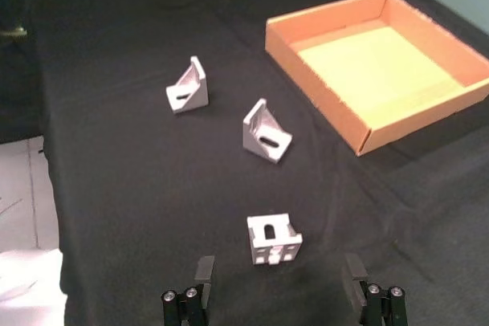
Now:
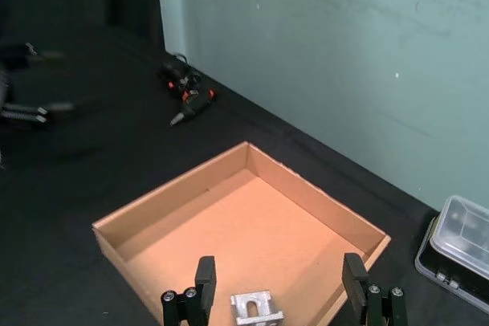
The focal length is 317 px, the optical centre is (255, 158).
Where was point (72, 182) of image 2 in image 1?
[242, 5]
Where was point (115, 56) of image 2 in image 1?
out of view
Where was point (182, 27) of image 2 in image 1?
out of view
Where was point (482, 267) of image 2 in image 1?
out of view
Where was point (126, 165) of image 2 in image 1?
[281, 1]
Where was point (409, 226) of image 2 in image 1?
out of view
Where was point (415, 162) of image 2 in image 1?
out of view
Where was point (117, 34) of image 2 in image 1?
out of view
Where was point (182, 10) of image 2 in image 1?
out of view
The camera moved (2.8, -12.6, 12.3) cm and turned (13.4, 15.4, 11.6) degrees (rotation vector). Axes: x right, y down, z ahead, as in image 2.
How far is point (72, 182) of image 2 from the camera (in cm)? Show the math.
In image 1: (242, 5)
Lens distortion: small
Corrected for the turn = (242, 5) rotated by (-13.4, -15.4, -11.6) degrees = (135, 96)
Disparity in y = 96 - 182 = -86 px
Pixels from centre = 96 - 158 = -62 px
Depth = (focal length * move down - pixels from centre * move ahead) / disparity = (317 * (-12.6) - (-62) * 12.3) / (-86) = (-3994.2 - (-762.6)) / (-86) = -3231.6 / (-86) = 37.6 cm
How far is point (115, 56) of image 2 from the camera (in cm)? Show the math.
In image 1: out of view, so can't triangulate
Depth ~ 63.6 cm
